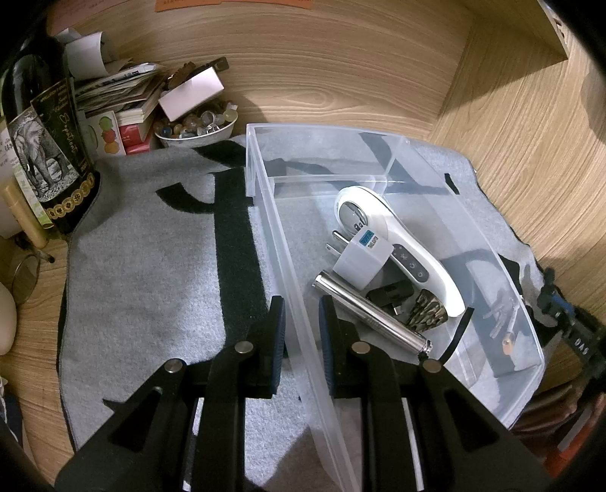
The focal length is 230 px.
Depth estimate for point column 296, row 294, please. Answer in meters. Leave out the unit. 0.097
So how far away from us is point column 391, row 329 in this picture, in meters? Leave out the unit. 0.147
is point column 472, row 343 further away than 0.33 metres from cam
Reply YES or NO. NO.
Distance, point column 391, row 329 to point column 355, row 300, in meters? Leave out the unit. 0.034
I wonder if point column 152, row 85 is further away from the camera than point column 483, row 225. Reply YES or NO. NO.
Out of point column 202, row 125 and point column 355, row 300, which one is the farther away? point column 202, row 125
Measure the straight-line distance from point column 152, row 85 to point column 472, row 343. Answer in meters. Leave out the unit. 0.419
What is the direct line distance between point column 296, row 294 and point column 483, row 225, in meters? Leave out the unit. 0.331
